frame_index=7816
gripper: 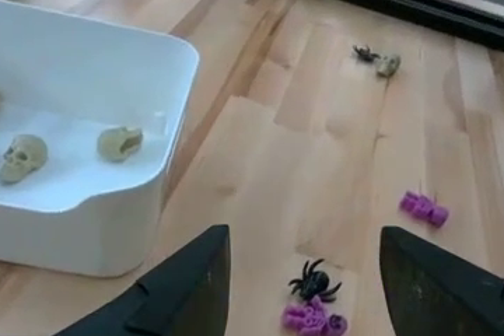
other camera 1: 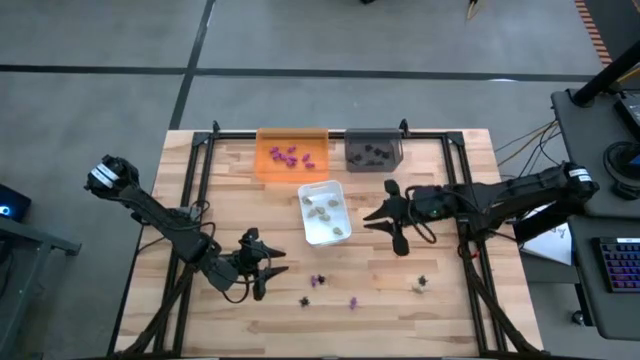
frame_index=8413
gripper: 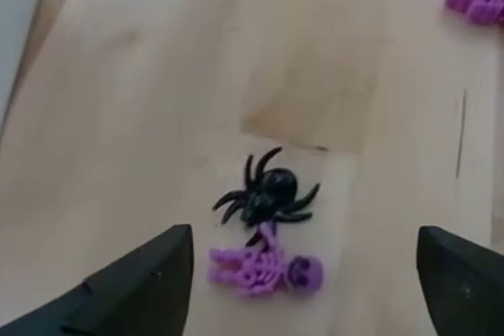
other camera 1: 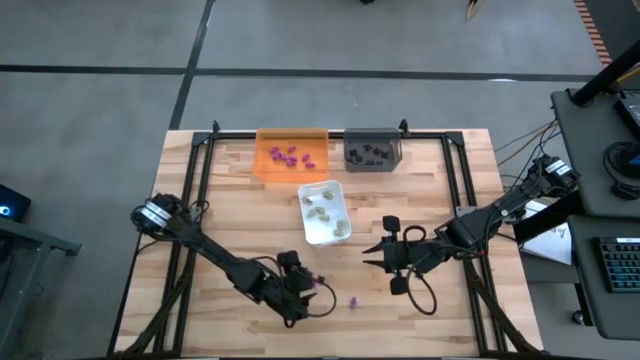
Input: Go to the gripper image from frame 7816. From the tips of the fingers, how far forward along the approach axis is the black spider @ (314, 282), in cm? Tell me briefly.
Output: Roughly 13.3cm.
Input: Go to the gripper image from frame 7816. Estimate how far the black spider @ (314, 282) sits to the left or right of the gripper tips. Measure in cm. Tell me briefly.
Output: 1.8cm right, roughly.
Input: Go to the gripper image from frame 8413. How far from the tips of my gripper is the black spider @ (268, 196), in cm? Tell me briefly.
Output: Around 4.0cm to the black spider @ (268, 196).
